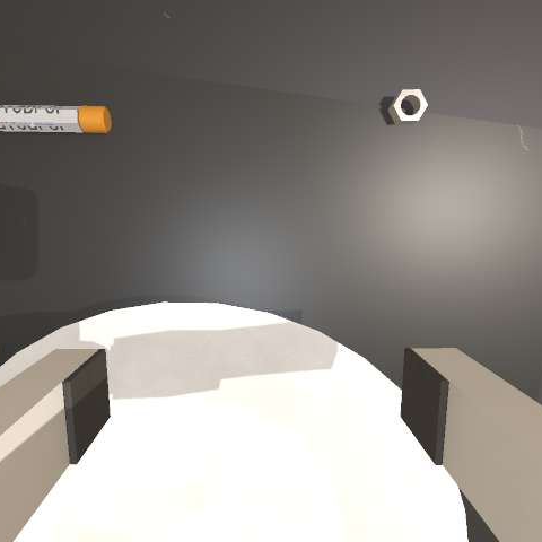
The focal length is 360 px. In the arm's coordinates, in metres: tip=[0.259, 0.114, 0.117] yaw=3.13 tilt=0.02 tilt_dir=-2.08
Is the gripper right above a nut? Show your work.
Nut: pixel (416, 103)
Going straight down, the gripper lands at: (253, 336)
Error right in the image ≈ 0.073 m
Error up in the image ≈ 0.101 m
Image right, in the arm's axes = (cos(yaw), sin(yaw)) = (cos(3.13), sin(3.13)) = (-1.000, 0.012)
Image up, in the arm's axes = (-sin(yaw), cos(yaw)) = (-0.012, -1.000)
Move = error right · image right + error up · image up = 0.073 · (-1.000, 0.012) + 0.101 · (-0.012, -1.000) = (-0.074, -0.100) m
Target = tip + move = (0.259, 0.114) + (-0.074, -0.100) = (0.185, 0.014) m
Length of the move = √((-0.074)² + (-0.100)²) = 0.124 m
Lined up (within 0.02 m)? 0.124 ≥ 0.02, so no
